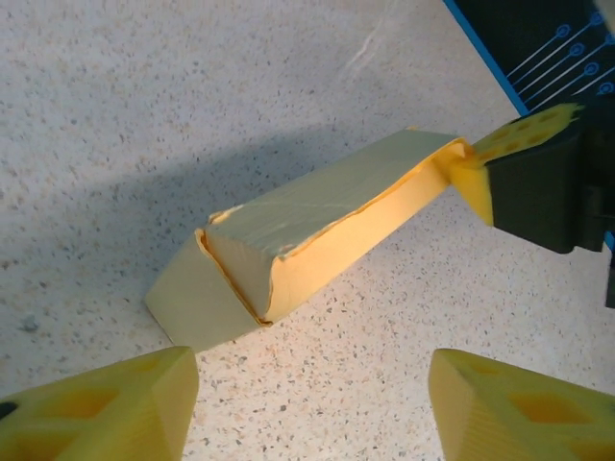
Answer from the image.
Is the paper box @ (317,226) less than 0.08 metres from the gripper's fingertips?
yes
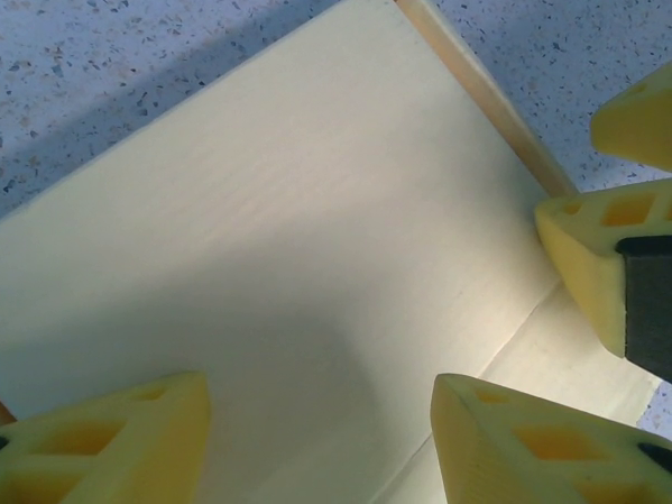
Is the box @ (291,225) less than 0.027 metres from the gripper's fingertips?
no
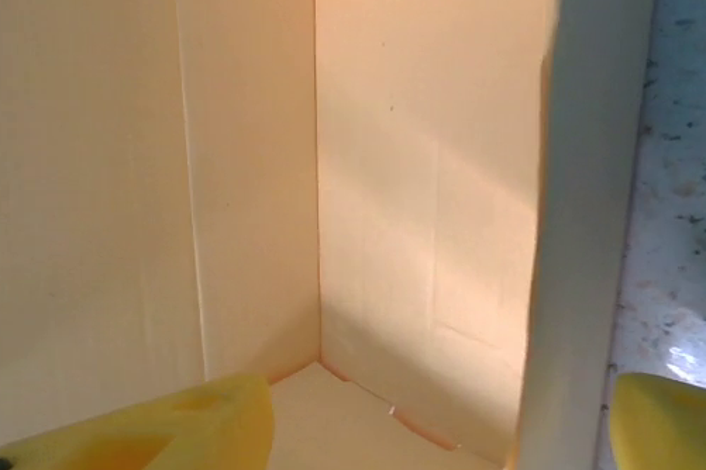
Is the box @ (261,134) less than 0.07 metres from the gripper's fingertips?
no
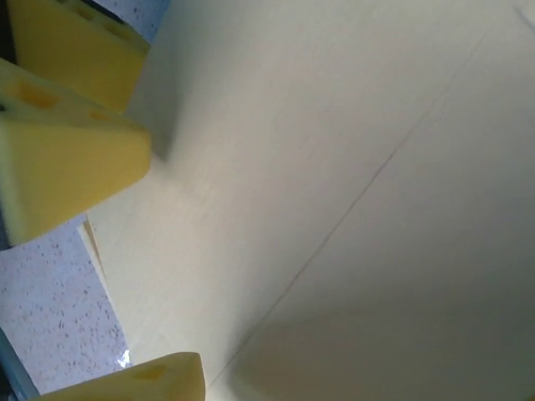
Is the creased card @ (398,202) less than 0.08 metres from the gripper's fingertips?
yes
